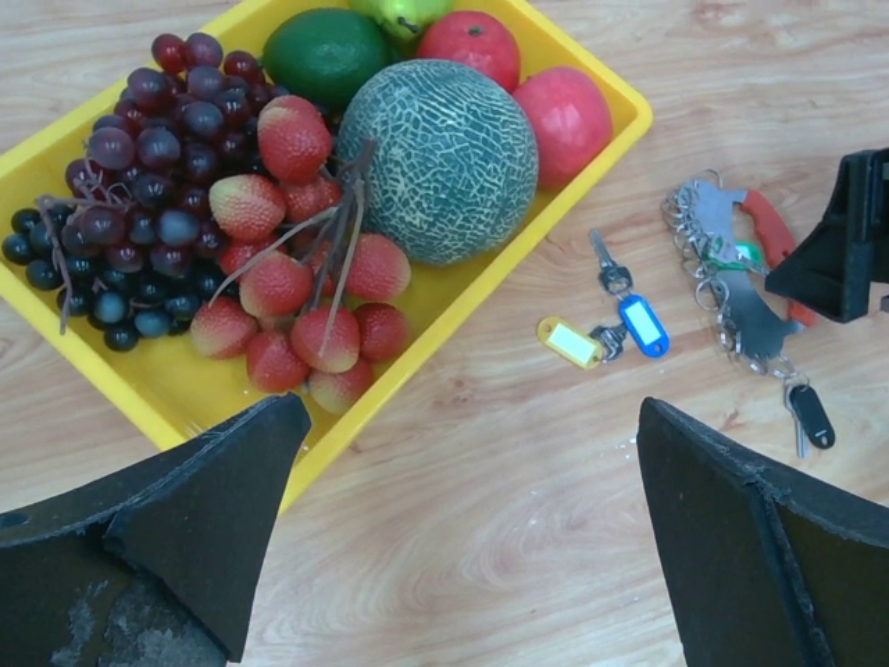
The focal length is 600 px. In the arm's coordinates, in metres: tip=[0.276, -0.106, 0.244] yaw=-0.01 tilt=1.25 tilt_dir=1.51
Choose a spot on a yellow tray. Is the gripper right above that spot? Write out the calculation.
Yellow tray: pixel (174, 389)
Going straight down, the gripper lands at: (407, 499)
Error right in the image ≈ -0.143 m
Error up in the image ≈ 0.060 m
Image right, in the arm's axes = (cos(yaw), sin(yaw)) = (cos(-0.01), sin(-0.01)) = (1.000, -0.010)
Image up, in the arm's axes = (-sin(yaw), cos(yaw)) = (0.010, 1.000)
Move = error right * image right + error up * image up = -0.143 * (1.000, -0.010) + 0.060 * (0.010, 1.000) = (-0.142, 0.061) m
Target = tip + move = (0.276, -0.106) + (-0.142, 0.061) = (0.134, -0.045) m
Distance to move = sqrt((-0.142)^2 + 0.061^2) = 0.155 m
Lined up (within 0.02 m)? 0.155 >= 0.02, so no
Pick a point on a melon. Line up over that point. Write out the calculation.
Melon: pixel (456, 163)
Going straight down, the gripper lands at: (407, 499)
Error right in the image ≈ 0.011 m
Error up in the image ≈ 0.158 m
Image right, in the arm's axes = (cos(yaw), sin(yaw)) = (cos(-0.01), sin(-0.01)) = (1.000, -0.010)
Image up, in the arm's axes = (-sin(yaw), cos(yaw)) = (0.010, 1.000)
Move = error right * image right + error up * image up = 0.011 * (1.000, -0.010) + 0.158 * (0.010, 1.000) = (0.013, 0.158) m
Target = tip + move = (0.276, -0.106) + (0.013, 0.158) = (0.289, 0.052) m
Distance to move = sqrt(0.013^2 + 0.158^2) = 0.159 m
Lined up before moving (within 0.02 m)? 0.159 >= 0.02, so no
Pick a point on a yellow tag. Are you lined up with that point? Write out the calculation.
Yellow tag: pixel (567, 341)
Going straight down, the gripper lands at: (407, 499)
Error right in the image ≈ 0.105 m
Error up in the image ≈ 0.108 m
Image right, in the arm's axes = (cos(yaw), sin(yaw)) = (cos(-0.01), sin(-0.01)) = (1.000, -0.010)
Image up, in the arm's axes = (-sin(yaw), cos(yaw)) = (0.010, 1.000)
Move = error right * image right + error up * image up = 0.105 * (1.000, -0.010) + 0.108 * (0.010, 1.000) = (0.106, 0.107) m
Target = tip + move = (0.276, -0.106) + (0.106, 0.107) = (0.382, 0.001) m
Distance to move = sqrt(0.106^2 + 0.107^2) = 0.151 m
Lined up (within 0.02 m)? 0.151 >= 0.02, so no
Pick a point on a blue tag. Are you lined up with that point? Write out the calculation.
Blue tag: pixel (643, 325)
Going straight down, the gripper lands at: (407, 499)
Error right in the image ≈ 0.162 m
Error up in the image ≈ 0.123 m
Image right, in the arm's axes = (cos(yaw), sin(yaw)) = (cos(-0.01), sin(-0.01)) = (1.000, -0.010)
Image up, in the arm's axes = (-sin(yaw), cos(yaw)) = (0.010, 1.000)
Move = error right * image right + error up * image up = 0.162 * (1.000, -0.010) + 0.123 * (0.010, 1.000) = (0.163, 0.121) m
Target = tip + move = (0.276, -0.106) + (0.163, 0.121) = (0.439, 0.015) m
Distance to move = sqrt(0.163^2 + 0.121^2) = 0.203 m
Lined up (within 0.02 m)? 0.203 >= 0.02, so no
